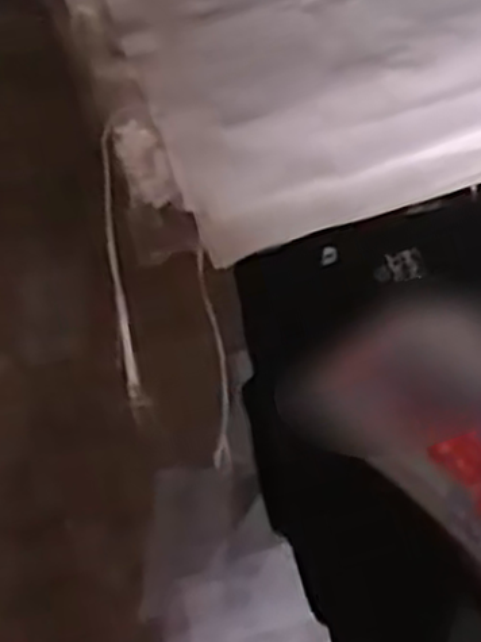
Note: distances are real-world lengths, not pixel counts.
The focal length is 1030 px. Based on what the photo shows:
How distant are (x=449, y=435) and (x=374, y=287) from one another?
185 mm

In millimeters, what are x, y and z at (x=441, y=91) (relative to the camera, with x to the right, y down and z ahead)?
(195, -223, 979)

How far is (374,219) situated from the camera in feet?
3.120

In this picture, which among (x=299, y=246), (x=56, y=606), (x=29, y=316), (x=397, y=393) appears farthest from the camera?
(x=29, y=316)

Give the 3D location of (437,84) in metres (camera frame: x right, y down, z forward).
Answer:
(0.191, -0.230, 0.979)

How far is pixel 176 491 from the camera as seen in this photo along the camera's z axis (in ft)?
5.710

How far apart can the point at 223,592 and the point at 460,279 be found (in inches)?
32.48

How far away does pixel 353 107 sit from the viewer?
96.0cm

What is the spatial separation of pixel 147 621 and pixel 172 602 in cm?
4.9

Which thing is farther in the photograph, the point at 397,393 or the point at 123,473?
the point at 123,473

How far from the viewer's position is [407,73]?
0.980 metres

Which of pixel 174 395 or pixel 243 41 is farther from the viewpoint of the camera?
pixel 174 395

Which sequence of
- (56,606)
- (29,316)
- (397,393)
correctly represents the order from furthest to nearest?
(29,316), (56,606), (397,393)

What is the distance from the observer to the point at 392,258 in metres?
0.921

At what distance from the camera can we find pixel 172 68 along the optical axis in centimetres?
103.0

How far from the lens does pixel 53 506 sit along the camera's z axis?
5.659ft

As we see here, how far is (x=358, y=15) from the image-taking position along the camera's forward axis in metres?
1.029

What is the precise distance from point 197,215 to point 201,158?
0.052 meters

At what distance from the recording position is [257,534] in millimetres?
1704

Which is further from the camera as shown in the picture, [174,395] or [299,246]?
[174,395]

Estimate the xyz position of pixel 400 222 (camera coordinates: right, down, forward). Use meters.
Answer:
(0.148, -0.091, 0.950)

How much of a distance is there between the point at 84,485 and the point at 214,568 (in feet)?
0.812

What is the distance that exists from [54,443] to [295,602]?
474 millimetres
